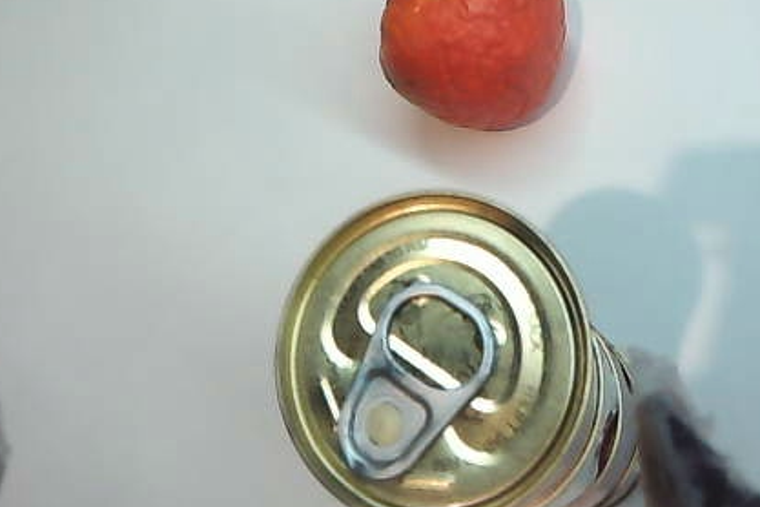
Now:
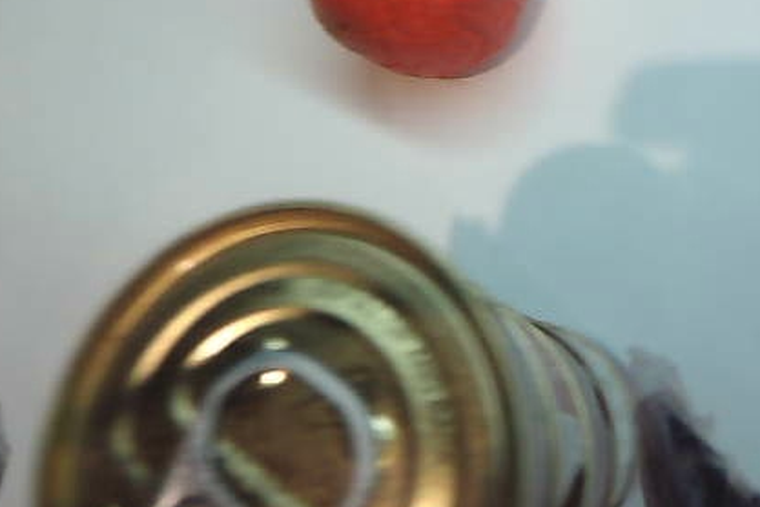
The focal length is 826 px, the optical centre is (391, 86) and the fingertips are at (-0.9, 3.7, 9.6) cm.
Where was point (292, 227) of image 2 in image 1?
[435, 207]
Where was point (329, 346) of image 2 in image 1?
[460, 282]
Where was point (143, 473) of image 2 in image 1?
[341, 358]
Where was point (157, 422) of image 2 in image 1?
[349, 326]
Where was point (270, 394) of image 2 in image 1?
[423, 310]
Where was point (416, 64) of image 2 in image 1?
[469, 117]
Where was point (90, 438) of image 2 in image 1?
[308, 333]
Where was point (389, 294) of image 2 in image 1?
[498, 250]
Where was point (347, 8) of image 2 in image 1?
[415, 69]
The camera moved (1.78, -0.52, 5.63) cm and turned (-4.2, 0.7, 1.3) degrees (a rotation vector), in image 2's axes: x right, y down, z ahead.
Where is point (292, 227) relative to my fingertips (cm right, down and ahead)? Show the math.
In image 1: (435, 207)
Lens distortion: small
With the camera's turn undone = (435, 207) rotated by (4.2, -0.7, -1.3) degrees = (427, 145)
Disparity in x = 427 - 292 = 135 px
Pixels from centre = 427 - 391 = 36 px
Depth = (focal length * move right - pixels from centre * move ahead) / disparity = (826 * 1.78 - 36 * 5.63) / 135 = (1470.28 - 202.68) / 135 = 1267.6 / 135 = 9.4 cm
Right of the camera = (x - centre x) * depth / focal length = (292 - 391) * 9.4 / 826 = -1.1 cm
Down from the camera = (y - centre y) * depth / focal length = (227 - 86) * 9.4 / 826 = 1.6 cm
From the fingertips = (right, down, depth) - fingertips = (-1.1, 1.6, 9.4) - (-0.9, 3.7, 9.6) = (-0.2, -2.1, -0.2) cm
Between the fingers? no
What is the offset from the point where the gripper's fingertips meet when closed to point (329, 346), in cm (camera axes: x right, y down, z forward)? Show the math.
In image 1: (460, 282)
Lens distortion: small
With the camera's turn undone = (460, 282) rotated by (4.2, -0.7, -1.3) degrees = (453, 217)
Disparity in y = 217 - 346 = -129 px
Pixels from centre = 217 - 86 = 131 px
Depth = (focal length * move down - pixels from centre * move ahead) / disparity = (826 * (-0.52) - 131 * 5.63) / (-129) = (-429.52 - 737.53) / (-129) = -1167.05 / (-129) = 9.0 cm
Right of the camera = (x - centre x) * depth / focal length = (329 - 391) * 9.0 / 826 = -0.7 cm
Down from the camera = (y - centre y) * depth / focal length = (346 - 86) * 9.0 / 826 = 2.8 cm
From the fingertips = (right, down, depth) - fingertips = (-0.7, 2.8, 9.0) - (-0.9, 3.7, 9.6) = (0.2, -0.9, -0.6) cm
Between the fingers? maybe
